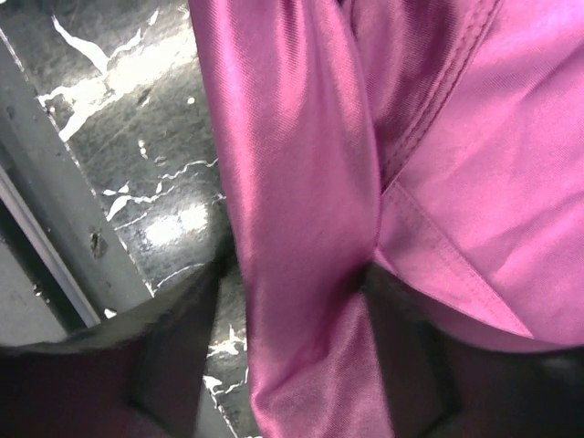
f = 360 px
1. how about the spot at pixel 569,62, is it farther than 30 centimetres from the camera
nope
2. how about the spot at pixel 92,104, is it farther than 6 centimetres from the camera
yep
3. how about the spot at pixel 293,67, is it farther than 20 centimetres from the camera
nope
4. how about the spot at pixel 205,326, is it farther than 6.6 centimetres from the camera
yep
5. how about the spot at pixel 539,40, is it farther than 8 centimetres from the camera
yep
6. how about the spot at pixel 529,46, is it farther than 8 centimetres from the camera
yep
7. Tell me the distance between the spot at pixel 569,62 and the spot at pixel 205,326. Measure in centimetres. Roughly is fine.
Somewhere around 16 centimetres.
